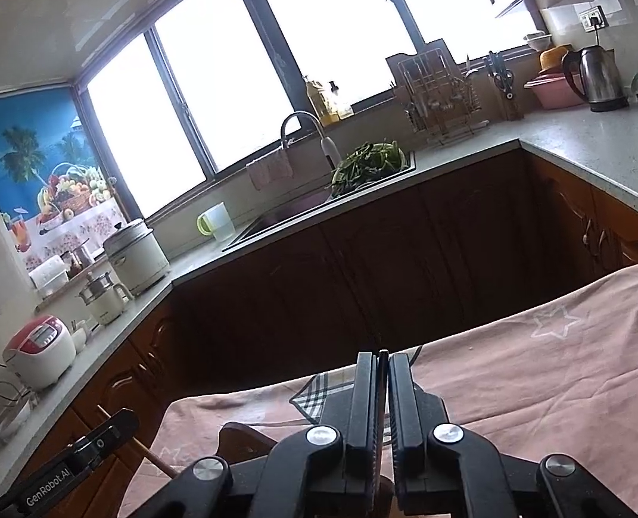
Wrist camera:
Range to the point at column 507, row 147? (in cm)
about 98 cm
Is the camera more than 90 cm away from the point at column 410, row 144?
yes
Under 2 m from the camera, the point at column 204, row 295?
yes
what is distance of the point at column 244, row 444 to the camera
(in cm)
about 18 cm
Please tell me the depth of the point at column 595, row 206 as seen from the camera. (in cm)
about 58 cm
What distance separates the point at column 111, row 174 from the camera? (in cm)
about 215 cm
